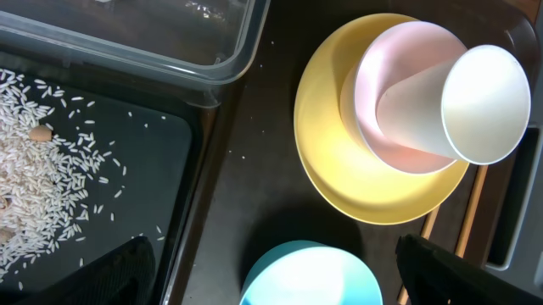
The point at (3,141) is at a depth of 193 mm.
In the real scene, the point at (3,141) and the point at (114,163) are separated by 72 mm, point to point.
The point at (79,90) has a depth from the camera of 203 mm.
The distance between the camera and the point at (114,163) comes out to 212 mm.
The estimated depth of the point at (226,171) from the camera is 231 mm.
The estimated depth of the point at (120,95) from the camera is 208 mm.
